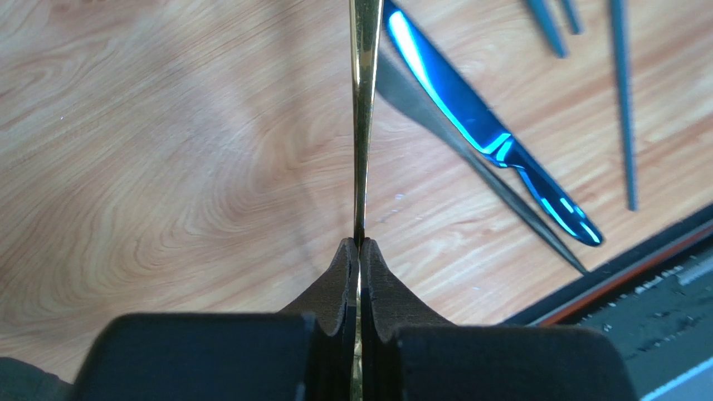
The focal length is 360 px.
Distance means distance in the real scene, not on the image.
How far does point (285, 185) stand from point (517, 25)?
0.480 ft

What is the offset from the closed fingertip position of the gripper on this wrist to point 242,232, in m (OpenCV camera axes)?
(-0.063, -0.004, 0.043)

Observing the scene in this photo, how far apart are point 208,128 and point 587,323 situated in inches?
11.64

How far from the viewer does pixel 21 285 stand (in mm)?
178

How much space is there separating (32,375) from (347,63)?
190 millimetres

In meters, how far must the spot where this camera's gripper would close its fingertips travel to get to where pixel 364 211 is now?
0.05

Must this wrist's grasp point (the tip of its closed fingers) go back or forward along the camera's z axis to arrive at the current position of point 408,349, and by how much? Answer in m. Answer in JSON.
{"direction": "back", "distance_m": 0.117}

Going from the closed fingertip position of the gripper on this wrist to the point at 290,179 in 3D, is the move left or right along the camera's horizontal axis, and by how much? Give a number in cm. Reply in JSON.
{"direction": "left", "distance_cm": 3.6}

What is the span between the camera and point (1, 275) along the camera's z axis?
174 mm

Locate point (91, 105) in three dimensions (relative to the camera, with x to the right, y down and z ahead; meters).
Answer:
(-0.119, -0.044, 0.158)

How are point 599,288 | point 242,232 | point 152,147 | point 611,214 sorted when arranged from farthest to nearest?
point 599,288 > point 611,214 > point 242,232 > point 152,147

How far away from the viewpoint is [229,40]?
0.16 metres

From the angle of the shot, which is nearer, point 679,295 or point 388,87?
point 388,87

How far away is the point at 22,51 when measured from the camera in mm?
147

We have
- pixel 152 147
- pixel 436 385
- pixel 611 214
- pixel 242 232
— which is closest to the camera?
pixel 436 385

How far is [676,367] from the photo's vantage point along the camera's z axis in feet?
1.01

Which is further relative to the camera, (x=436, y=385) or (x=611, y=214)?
(x=611, y=214)

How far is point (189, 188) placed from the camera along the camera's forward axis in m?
0.18

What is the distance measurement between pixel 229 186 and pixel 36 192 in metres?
0.09

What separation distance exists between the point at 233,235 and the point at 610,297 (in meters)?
0.28

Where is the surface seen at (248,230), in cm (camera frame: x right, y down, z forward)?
(-6.0, 1.4, 19.3)

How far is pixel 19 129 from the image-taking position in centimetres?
15.6

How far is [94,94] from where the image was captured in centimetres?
15.7

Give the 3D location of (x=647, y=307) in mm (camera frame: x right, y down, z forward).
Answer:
(225, 81, 281)

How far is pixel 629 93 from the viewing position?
0.699ft

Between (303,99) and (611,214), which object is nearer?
(303,99)

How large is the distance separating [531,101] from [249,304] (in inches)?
7.79
